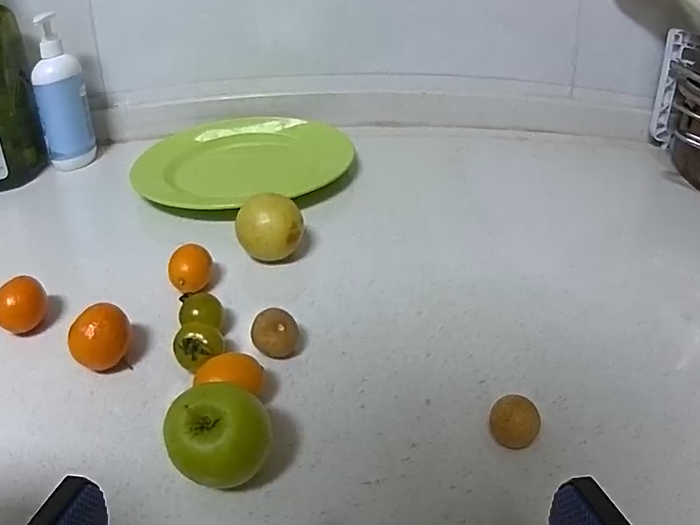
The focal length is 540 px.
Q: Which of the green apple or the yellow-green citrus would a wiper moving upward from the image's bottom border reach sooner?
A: The green apple.
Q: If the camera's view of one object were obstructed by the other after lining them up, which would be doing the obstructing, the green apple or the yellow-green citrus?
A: The green apple.
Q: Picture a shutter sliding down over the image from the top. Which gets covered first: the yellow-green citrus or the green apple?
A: The yellow-green citrus.
